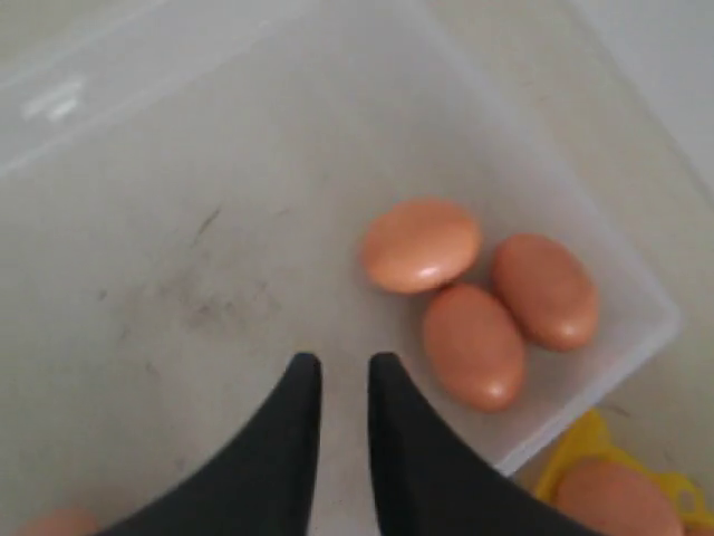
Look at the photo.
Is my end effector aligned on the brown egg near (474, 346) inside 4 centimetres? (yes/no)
no
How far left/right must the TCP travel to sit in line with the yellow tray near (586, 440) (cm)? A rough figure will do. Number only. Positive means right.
+11
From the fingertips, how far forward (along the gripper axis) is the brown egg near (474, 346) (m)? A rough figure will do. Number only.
0.11
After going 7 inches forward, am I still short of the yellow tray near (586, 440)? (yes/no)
no
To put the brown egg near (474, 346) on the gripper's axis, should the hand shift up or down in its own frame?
down
